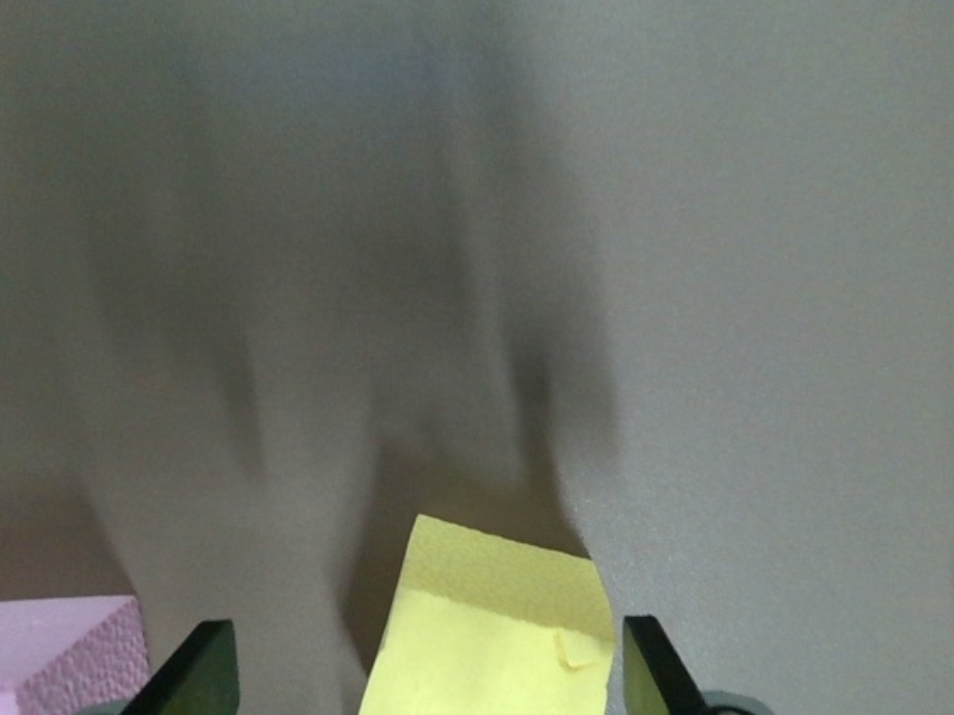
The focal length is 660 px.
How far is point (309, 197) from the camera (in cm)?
21.1
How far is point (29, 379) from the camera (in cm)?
22.0
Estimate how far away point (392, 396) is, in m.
0.216
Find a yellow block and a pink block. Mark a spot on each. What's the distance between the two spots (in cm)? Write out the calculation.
Yellow block: pixel (488, 683), depth: about 16.2 cm
Pink block: pixel (16, 664), depth: about 18.2 cm
Gap across the image: about 13.1 cm
Depth gap = 18.2 - 16.2 = 2.0 cm
Distance = sqrt(gap across the image^2 + depth gap^2) = sqrt(13.1^2 + 2.0^2) = 13.3 cm
